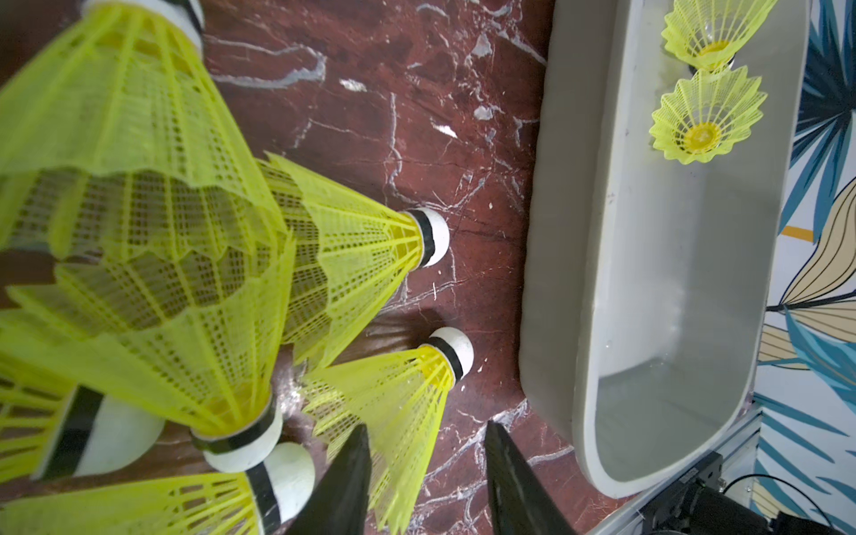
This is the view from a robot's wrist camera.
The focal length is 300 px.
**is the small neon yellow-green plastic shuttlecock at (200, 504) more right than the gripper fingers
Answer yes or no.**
no

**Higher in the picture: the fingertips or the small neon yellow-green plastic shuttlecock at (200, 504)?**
the fingertips

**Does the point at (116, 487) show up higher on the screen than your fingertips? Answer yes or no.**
no

